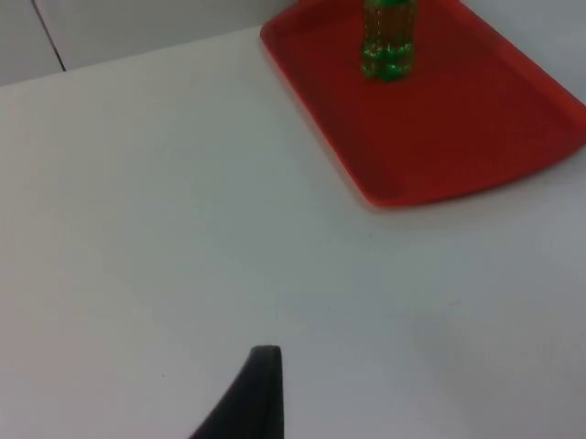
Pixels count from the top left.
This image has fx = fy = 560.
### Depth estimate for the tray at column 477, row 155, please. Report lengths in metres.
0.56m

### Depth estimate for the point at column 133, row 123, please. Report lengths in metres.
0.63m

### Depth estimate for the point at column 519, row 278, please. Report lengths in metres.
0.47m

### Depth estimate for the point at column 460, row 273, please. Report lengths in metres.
0.48m

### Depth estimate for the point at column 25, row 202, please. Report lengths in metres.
0.56m

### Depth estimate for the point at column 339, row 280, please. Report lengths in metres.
0.48m

